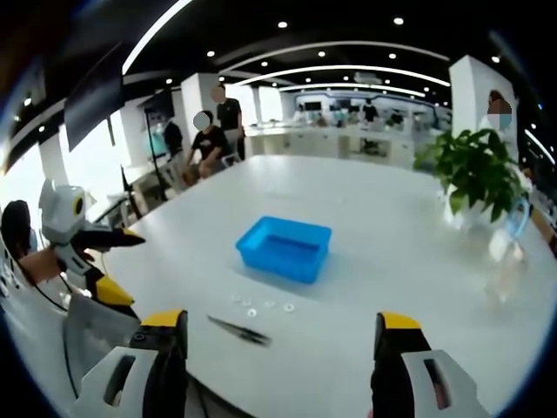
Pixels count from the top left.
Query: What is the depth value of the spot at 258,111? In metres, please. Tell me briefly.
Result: Looks like 4.64m.
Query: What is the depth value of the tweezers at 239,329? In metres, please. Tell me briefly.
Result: Looks like 0.26m.
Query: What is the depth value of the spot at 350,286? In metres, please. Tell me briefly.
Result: Looks like 0.31m.
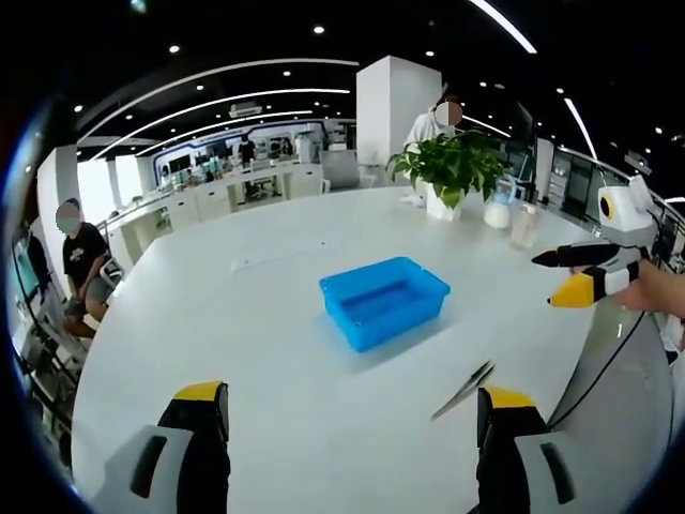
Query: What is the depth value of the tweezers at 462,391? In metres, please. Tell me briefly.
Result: Looks like 0.23m.
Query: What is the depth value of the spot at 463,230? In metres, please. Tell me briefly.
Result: Looks like 0.66m.
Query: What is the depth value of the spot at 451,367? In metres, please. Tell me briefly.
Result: Looks like 0.26m.
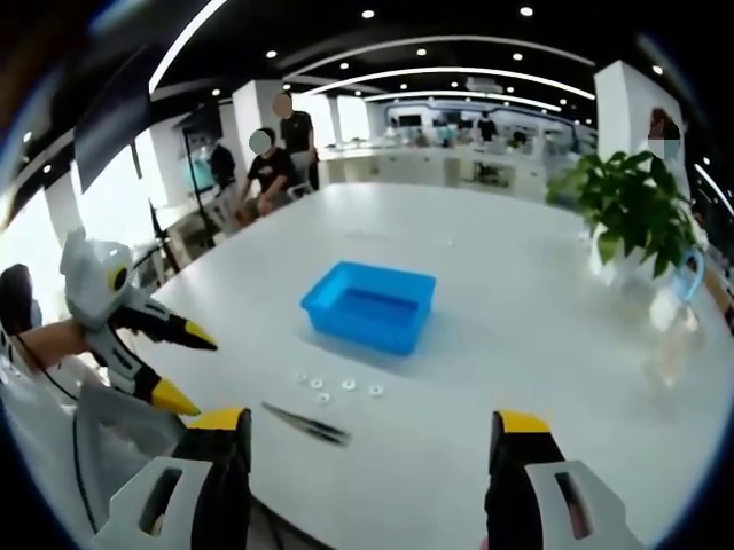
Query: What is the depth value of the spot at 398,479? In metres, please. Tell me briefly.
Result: Looks like 0.19m.
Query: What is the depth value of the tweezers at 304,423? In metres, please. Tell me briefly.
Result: Looks like 0.24m.
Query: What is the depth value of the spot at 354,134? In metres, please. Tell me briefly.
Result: Looks like 4.73m.
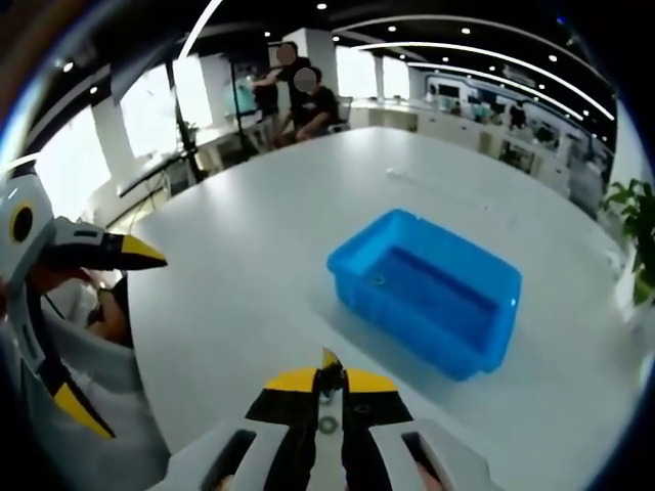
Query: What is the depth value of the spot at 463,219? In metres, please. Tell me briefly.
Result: Looks like 0.32m.
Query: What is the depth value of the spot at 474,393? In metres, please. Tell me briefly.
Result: Looks like 0.13m.
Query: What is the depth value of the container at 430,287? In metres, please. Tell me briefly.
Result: Looks like 0.22m.
